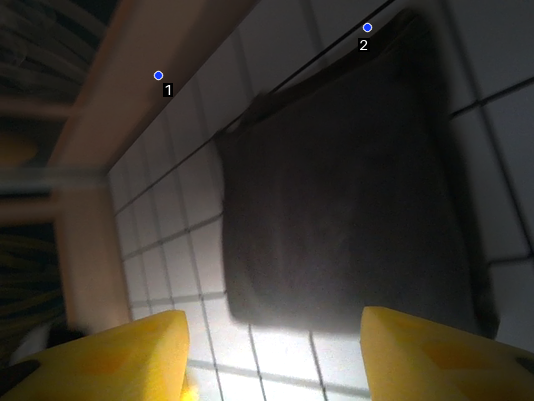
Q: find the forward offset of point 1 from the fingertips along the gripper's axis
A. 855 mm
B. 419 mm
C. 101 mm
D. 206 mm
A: B
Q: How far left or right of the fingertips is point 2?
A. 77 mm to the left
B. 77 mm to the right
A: B
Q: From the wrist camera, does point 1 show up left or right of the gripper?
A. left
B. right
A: A
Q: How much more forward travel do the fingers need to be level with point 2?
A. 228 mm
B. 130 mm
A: A
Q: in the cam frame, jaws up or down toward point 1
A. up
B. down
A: A
